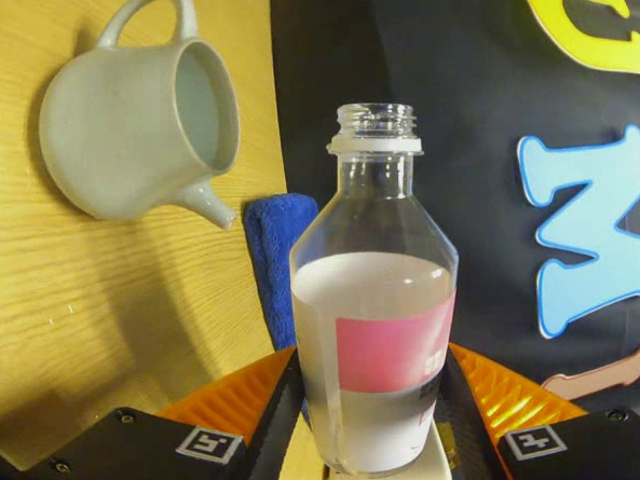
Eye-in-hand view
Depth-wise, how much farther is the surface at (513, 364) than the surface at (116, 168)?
39.3 cm
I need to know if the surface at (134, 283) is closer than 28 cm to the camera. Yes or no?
yes
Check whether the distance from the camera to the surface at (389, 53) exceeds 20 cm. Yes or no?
yes
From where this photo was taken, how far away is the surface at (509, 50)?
39.0 cm
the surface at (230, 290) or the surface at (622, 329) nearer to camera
the surface at (230, 290)
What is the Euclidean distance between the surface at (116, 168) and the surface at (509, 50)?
55.1 cm
